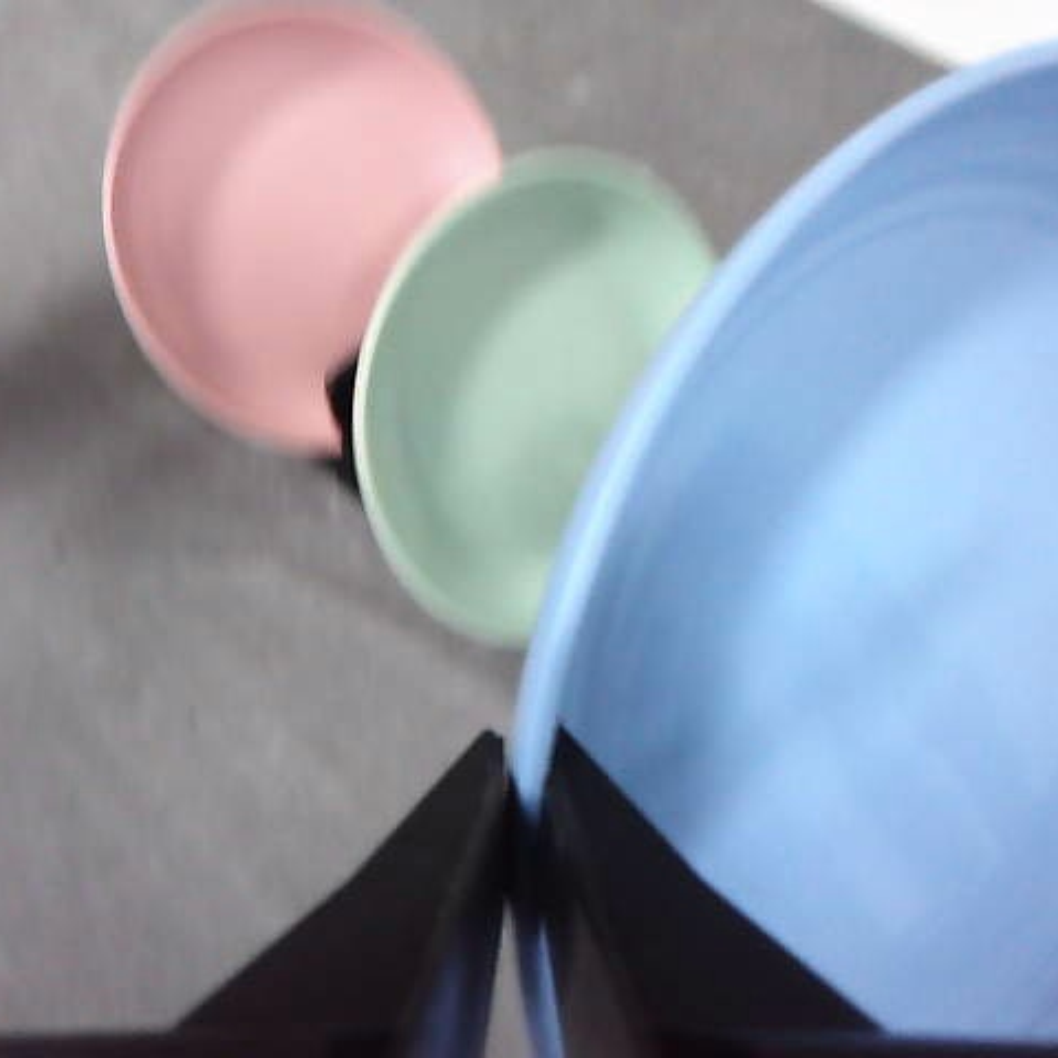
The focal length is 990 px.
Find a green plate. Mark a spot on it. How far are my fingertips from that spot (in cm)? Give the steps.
Where the fingertips would meet: at (528, 764), depth ≈ 12.3 cm
Green plate: at (525, 309), depth ≈ 40.9 cm
Ahead = object depth - fingertip depth = 40.9 - 12.3 = 28.6 cm
Right of the fingertips ≈ 0.1 cm
Down from the fingertips ≈ -11.9 cm
Distance = √(ahead² + right² + down²) = √(28.6² + 0.1² + (-11.9)²) = 31.0 cm
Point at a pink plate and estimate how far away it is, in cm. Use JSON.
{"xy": [289, 142], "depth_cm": 46.8}
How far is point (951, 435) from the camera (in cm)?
16.9
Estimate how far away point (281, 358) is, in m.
0.462
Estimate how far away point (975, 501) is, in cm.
17.4
